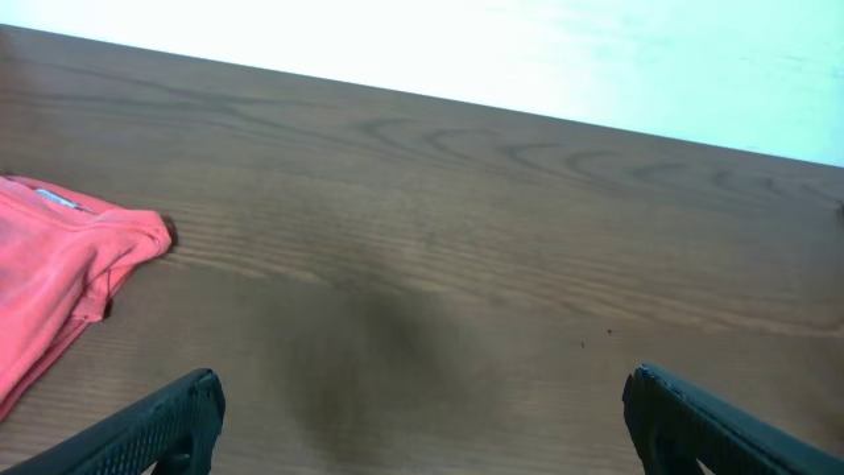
<question>is the cloth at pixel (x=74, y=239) more right than the gripper fingers
Yes or no?</question>
<answer>no</answer>
<question>How far forward along the tool axis does the cloth sit relative to the gripper's fingertips? A rough figure will do.</question>
<answer>approximately 251 millimeters</answer>
